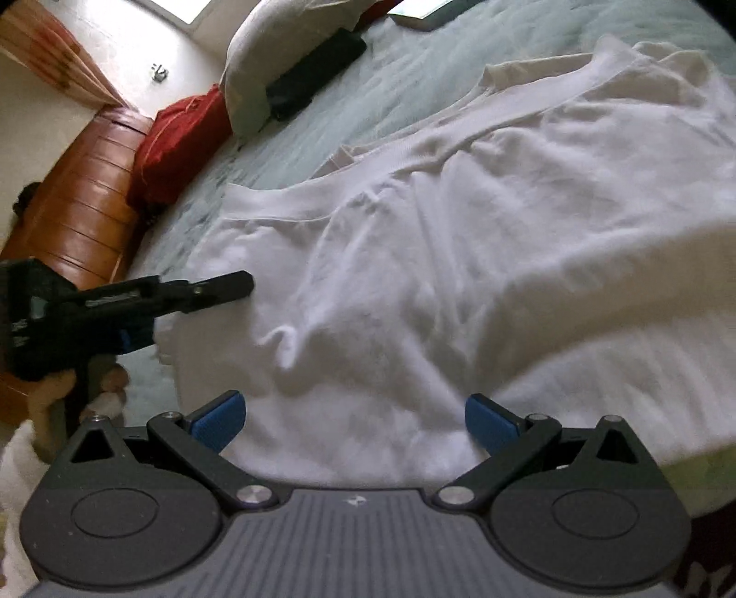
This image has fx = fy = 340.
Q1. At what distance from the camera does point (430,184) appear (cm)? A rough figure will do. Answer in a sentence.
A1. Point (430,184) has a depth from the camera of 20 centimeters.

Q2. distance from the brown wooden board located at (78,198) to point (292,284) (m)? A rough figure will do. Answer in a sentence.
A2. Measured point to point, the brown wooden board located at (78,198) and point (292,284) are 1.36 meters apart.

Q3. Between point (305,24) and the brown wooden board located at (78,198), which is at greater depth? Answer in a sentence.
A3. Looking at point (305,24) and the brown wooden board located at (78,198), the one further back is the brown wooden board located at (78,198).

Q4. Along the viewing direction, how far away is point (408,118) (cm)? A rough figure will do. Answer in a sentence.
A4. The distance between the lens and point (408,118) is 27 centimeters.

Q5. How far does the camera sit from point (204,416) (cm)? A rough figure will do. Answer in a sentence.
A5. Point (204,416) appears at a camera distance of 10 centimeters.

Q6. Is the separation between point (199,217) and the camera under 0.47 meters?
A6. no

